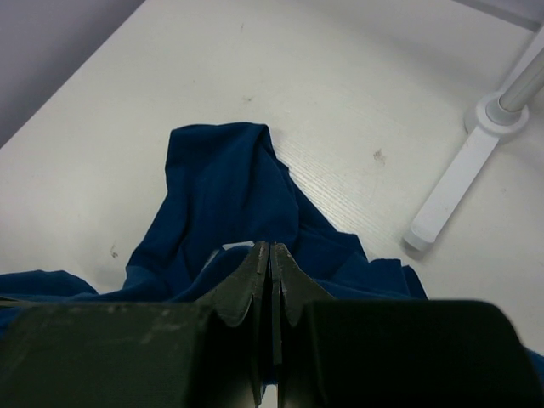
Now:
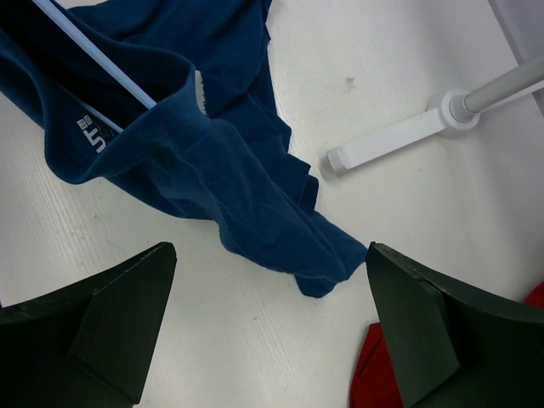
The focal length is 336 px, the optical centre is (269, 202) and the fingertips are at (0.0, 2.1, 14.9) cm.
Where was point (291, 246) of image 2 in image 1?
out of view
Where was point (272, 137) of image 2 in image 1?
[349, 256]
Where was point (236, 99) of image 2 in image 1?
[296, 244]
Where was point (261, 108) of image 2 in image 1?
[319, 235]
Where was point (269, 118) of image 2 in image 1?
[332, 241]
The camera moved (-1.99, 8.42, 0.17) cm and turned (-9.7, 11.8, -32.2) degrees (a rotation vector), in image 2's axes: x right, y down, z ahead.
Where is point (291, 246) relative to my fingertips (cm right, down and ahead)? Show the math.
Same point in image 1: out of view, so can't triangulate
Estimated depth ≈ 17.3 cm
Right of the camera = (x − centre x) × depth / focal length = (291 − 269) × 17.3 / 336 = 1.1 cm
Down from the camera = (y − centre y) × depth / focal length = (246 − 202) × 17.3 / 336 = 2.3 cm
Offset = (right, down, depth) − fingertips = (1.1, 2.3, 17.3) − (0.0, 2.1, 14.9) = (1.1, 0.2, 2.4) cm
Is that point where the fingertips would close? no
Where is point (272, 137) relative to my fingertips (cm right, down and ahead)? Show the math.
Same point in image 1: (349, 256)
Lens distortion: small
With the camera's turn undone = (349, 256) rotated by (9.7, -11.8, 32.2) degrees = (257, 215)
Shift in y = 215 − 137 = 78 px
Pixels from centre = 215 − 202 = 13 px
Depth = (focal length × move down − pixels from centre × move ahead) / shift = (336 × 8.42 − 13 × 0.17) / 78 = (2829.12 − 2.21) / 78 = 2826.91 / 78 = 36.2 cm
Right of the camera = (x − centre x) × depth / focal length = (272 − 269) × 36.2 / 336 = 0.3 cm
Down from the camera = (y − centre y) × depth / focal length = (137 − 202) × 36.2 / 336 = -7.0 cm
Offset = (right, down, depth) − fingertips = (0.3, -7.0, 36.2) − (0.0, 2.1, 14.9) = (0.3, -9.1, 21.3) cm
Is that point where the fingertips would close? no
